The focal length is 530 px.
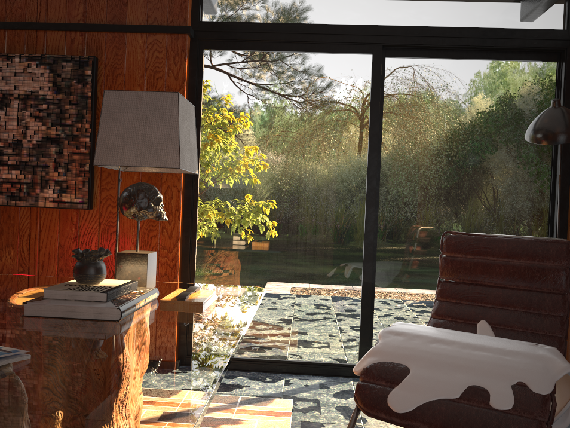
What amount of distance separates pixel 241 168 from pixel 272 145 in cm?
23

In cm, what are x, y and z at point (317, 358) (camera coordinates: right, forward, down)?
(19, 309, 84)

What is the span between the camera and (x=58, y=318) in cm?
147

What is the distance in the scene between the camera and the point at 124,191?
6.58ft

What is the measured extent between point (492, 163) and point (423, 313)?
0.96m

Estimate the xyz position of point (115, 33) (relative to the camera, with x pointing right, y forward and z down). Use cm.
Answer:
(-97, 304, -103)

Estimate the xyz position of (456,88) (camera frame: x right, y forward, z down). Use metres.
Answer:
(0.99, 3.08, -0.72)

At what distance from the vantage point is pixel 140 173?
120 inches

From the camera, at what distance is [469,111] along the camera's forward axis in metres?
3.08

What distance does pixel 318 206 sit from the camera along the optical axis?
3.08 m

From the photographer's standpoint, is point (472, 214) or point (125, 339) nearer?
point (125, 339)

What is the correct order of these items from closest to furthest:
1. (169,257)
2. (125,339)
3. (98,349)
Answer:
(98,349) < (125,339) < (169,257)

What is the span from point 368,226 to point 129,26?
1.79 meters

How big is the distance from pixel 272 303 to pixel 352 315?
474 mm

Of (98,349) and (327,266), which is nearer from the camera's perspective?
(98,349)

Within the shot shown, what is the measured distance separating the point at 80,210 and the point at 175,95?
146cm

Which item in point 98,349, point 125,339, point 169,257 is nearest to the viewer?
point 98,349

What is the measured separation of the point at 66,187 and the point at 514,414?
8.24ft

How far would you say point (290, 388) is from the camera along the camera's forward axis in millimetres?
2842

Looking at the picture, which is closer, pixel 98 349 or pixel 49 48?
pixel 98 349

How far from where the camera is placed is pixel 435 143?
309 cm

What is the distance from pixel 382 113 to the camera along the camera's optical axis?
122 inches

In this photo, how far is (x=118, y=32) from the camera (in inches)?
120
